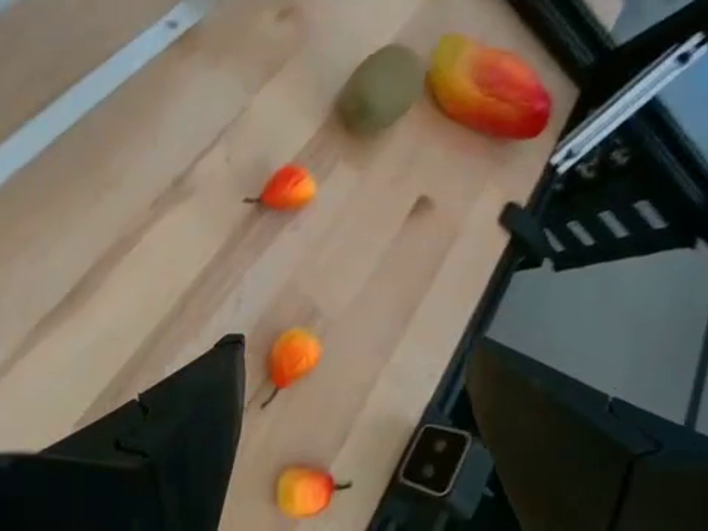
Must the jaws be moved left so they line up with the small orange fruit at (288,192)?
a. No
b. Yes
b
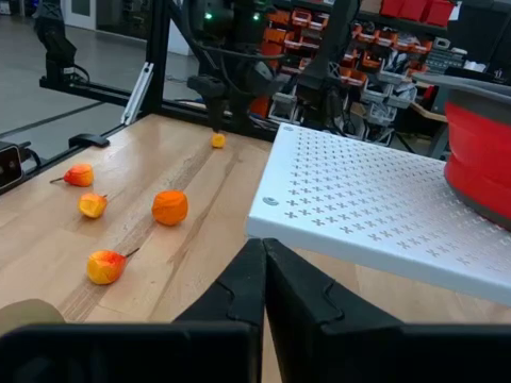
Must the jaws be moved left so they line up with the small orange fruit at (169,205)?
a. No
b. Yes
b
